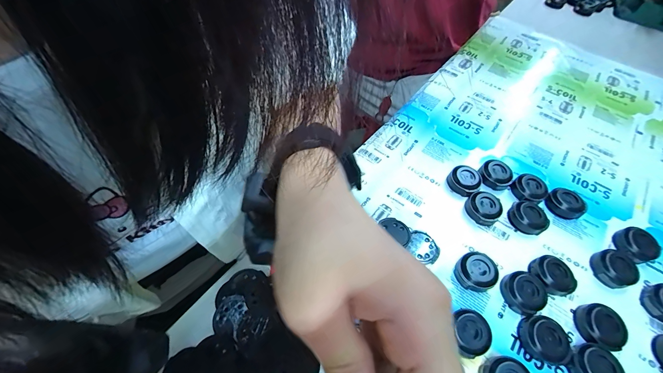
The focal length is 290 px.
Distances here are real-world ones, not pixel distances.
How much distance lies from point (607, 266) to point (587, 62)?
0.36m

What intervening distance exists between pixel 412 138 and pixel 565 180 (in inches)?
6.39

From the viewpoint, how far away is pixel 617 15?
542 mm

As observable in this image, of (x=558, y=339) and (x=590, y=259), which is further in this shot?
(x=590, y=259)

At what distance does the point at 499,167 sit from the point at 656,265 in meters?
0.15

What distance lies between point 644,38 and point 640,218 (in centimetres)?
42.7

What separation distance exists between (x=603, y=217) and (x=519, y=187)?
0.269ft

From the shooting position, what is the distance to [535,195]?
27.9cm

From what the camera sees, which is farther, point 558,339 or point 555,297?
point 555,297

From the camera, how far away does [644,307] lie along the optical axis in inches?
9.12

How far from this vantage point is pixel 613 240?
26.5cm

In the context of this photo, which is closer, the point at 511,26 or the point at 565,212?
the point at 565,212

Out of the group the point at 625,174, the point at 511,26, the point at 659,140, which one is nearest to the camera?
the point at 625,174

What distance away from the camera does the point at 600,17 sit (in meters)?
0.55

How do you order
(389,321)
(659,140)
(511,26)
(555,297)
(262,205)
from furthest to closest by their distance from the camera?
1. (511,26)
2. (659,140)
3. (555,297)
4. (262,205)
5. (389,321)

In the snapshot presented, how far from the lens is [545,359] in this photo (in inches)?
8.02

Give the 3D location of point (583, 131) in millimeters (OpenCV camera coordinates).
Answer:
(299, -65, 345)

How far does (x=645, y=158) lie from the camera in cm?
32.8

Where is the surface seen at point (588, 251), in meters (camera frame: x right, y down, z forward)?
(0.224, 0.057, 0.255)

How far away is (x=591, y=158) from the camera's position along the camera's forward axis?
0.32 meters

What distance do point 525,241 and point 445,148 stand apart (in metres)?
0.12

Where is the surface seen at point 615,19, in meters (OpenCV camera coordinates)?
(0.526, -0.311, 0.542)

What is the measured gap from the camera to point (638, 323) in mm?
224
